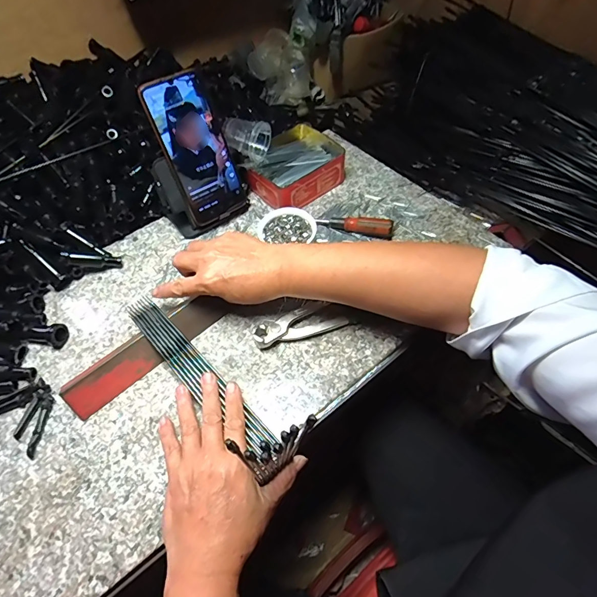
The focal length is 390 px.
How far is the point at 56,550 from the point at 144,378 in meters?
0.160

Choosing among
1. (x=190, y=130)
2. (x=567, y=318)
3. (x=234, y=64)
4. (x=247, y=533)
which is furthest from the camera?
(x=234, y=64)

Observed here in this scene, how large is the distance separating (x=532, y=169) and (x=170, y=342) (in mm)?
517

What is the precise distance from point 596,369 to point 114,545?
0.390 meters

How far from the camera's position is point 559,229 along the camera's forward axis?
0.490 m

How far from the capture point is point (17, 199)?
0.507 metres

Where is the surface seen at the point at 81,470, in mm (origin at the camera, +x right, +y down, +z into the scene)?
(-203, 161, 365)

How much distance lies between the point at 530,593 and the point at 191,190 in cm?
48.6

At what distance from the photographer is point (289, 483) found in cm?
35.6

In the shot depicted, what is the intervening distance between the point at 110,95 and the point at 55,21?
150 mm

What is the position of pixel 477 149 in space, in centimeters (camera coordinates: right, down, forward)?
(25.8, -21.5, 57.1)

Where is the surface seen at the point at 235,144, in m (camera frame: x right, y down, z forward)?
(-0.089, -0.216, 0.552)

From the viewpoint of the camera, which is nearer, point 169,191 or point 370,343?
point 370,343

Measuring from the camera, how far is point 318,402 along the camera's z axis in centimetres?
39.2

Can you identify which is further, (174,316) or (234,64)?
(234,64)

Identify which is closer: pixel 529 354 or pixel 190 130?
pixel 529 354

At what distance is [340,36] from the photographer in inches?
25.57

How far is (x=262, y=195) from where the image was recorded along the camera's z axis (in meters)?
0.561

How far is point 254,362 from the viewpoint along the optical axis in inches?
16.56

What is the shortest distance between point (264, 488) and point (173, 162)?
0.375m

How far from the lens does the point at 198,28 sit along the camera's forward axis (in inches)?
30.93

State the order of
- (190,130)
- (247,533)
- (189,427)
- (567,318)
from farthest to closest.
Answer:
(190,130), (189,427), (247,533), (567,318)

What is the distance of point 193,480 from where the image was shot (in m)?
0.325
